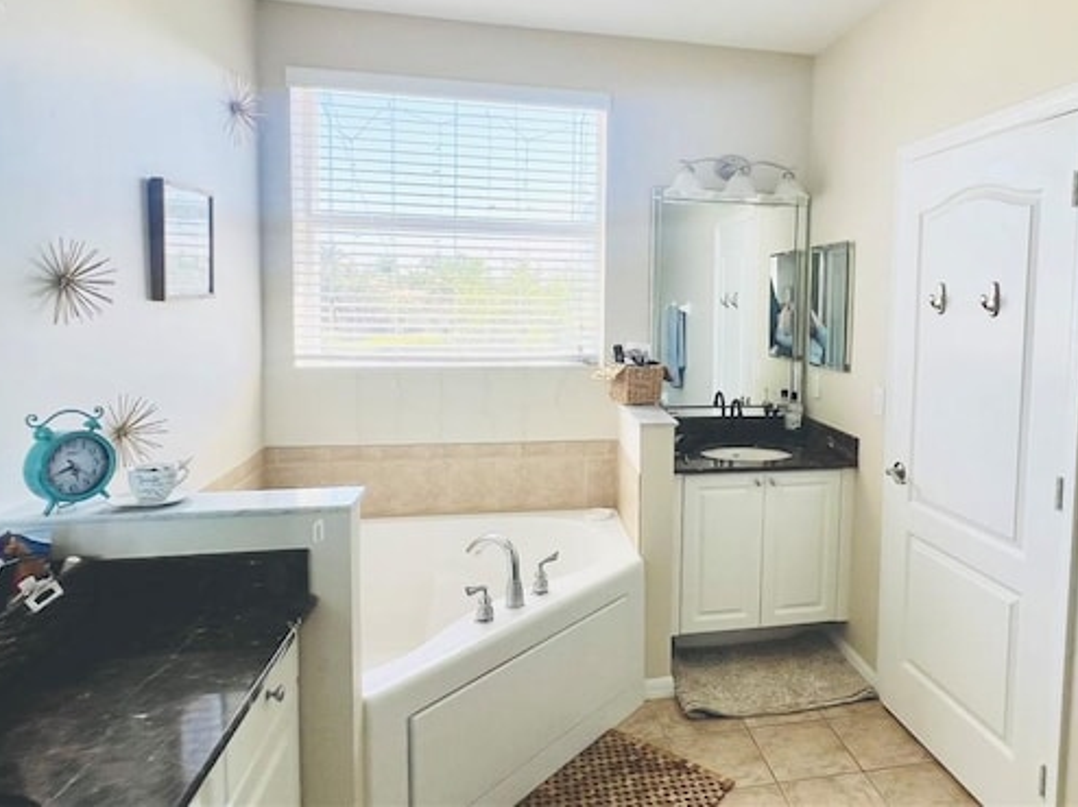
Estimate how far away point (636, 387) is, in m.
2.840
